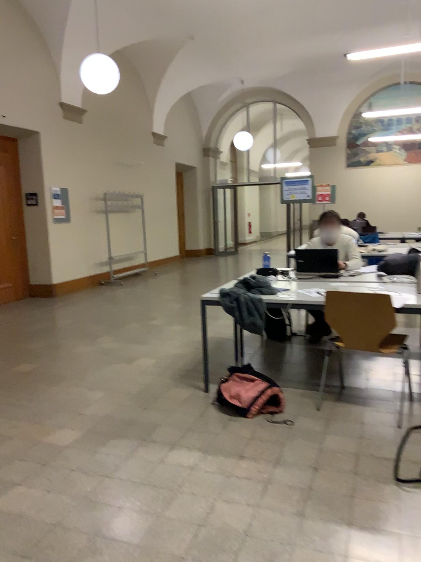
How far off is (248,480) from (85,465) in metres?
0.86

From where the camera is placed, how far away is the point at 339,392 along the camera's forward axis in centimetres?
336

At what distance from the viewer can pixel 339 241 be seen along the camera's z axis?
4383mm

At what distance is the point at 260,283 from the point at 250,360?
38.4 inches

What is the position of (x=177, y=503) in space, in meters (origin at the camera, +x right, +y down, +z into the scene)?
(-0.15, 1.04, 2.13)

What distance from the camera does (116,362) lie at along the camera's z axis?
13.6 feet

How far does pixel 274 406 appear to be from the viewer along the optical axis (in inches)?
120

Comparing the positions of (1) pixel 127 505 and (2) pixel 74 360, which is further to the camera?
(2) pixel 74 360

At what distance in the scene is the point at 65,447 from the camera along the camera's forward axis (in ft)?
8.70

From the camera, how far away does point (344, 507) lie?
6.80 feet

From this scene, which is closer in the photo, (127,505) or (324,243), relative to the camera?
(127,505)

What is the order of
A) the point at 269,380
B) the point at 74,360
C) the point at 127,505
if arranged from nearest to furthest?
the point at 127,505
the point at 269,380
the point at 74,360

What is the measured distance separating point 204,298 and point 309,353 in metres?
1.41

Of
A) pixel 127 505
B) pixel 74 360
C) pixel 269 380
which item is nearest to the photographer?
pixel 127 505

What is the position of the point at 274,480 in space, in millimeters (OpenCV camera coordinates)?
(318, 1013, 2293)

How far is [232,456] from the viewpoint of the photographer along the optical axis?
8.27 feet

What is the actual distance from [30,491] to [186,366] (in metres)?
1.90

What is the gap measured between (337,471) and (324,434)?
0.40m

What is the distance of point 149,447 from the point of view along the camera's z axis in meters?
2.63

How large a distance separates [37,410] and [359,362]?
2.55 m

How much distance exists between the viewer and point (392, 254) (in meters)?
4.00

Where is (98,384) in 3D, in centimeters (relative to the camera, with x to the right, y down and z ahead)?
(-87, 85, 363)
